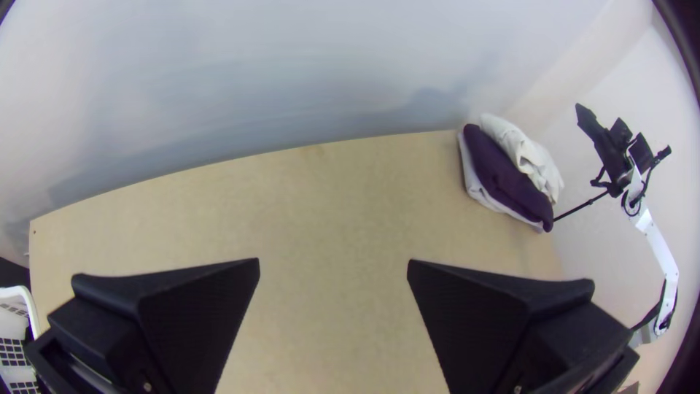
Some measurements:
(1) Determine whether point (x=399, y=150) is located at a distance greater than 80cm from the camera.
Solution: no
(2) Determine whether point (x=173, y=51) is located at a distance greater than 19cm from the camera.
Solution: yes
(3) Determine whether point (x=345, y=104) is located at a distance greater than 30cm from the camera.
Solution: yes
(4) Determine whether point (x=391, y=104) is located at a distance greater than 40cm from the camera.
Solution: yes
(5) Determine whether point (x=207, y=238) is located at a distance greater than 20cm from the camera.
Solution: yes
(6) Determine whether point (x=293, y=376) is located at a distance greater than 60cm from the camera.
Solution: no
